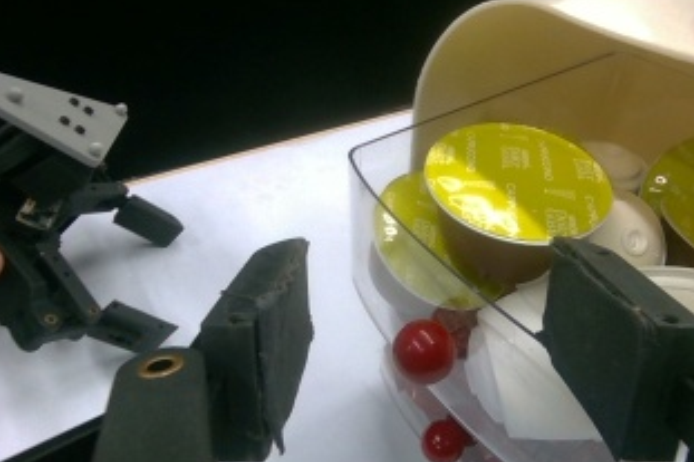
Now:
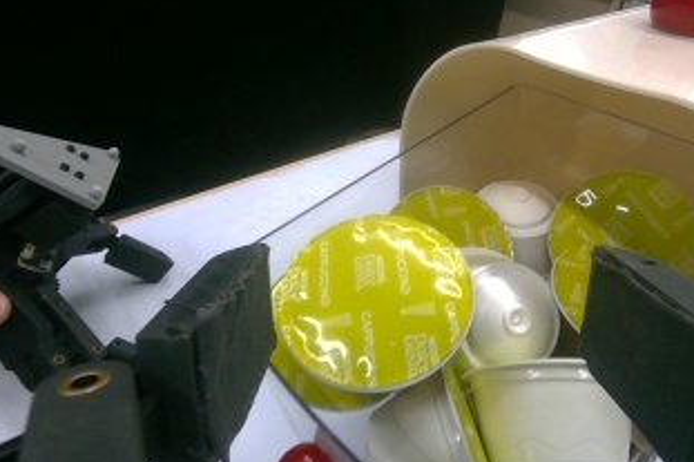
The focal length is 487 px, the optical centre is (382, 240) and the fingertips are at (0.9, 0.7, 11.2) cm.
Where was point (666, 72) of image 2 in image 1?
out of view
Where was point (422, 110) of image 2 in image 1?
[442, 74]
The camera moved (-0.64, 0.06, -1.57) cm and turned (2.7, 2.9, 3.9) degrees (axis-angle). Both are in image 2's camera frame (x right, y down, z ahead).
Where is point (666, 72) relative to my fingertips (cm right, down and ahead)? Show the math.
Same point in image 1: out of view, so can't triangulate
Estimated depth ≈ 13.0 cm
Right of the camera = (x − centre x) × depth / focal length = (666 − 382) × 13.0 / 487 = 7.6 cm
Down from the camera = (y − centre y) × depth / focal length = (72 − 240) × 13.0 / 487 = -4.5 cm
From the fingertips = (right, down, depth) − fingertips = (7.6, -4.5, 13.0) − (0.9, 0.7, 11.2) = (6.7, -5.2, 1.8) cm
If I closed now, would that point be between the fingertips? no
